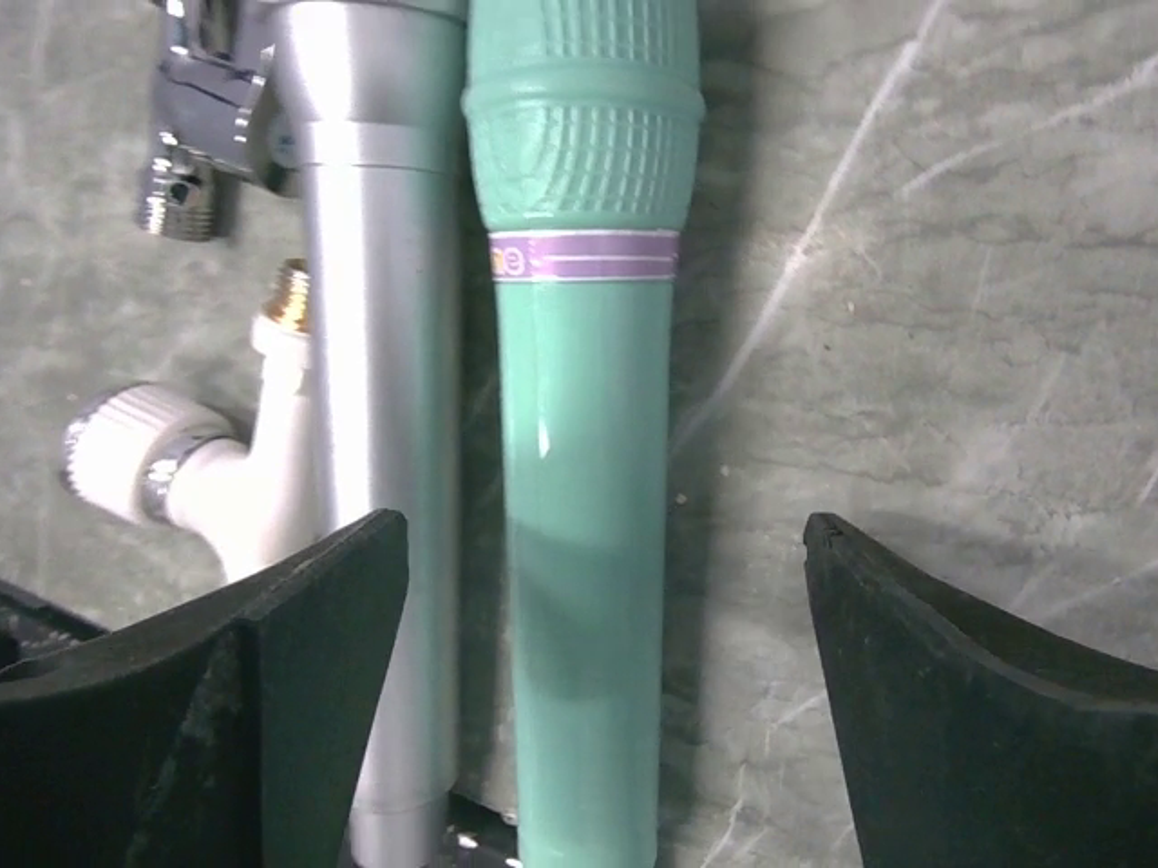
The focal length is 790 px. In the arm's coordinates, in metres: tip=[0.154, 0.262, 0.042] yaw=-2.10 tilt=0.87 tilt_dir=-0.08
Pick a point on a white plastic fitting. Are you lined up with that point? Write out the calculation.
White plastic fitting: at (163, 469)
Going straight down, the gripper lands at: (619, 522)
Error right in the image ≈ -0.132 m
Error up in the image ≈ 0.002 m
Image right, in the arm's axes = (cos(yaw), sin(yaw)) = (cos(-2.10), sin(-2.10)) = (-0.505, -0.863)
Image up, in the arm's axes = (-sin(yaw), cos(yaw)) = (0.863, -0.505)
Move = error right × image right + error up × image up = -0.132 × (-0.505, -0.863) + 0.002 × (0.863, -0.505) = (0.068, 0.113) m
New position = tip + move = (0.154, 0.262) + (0.068, 0.113) = (0.222, 0.375) m
Distance to move = √(0.068² + 0.113²) = 0.132 m
Lined up (within 0.02 m)? 0.132 ≥ 0.02, so no
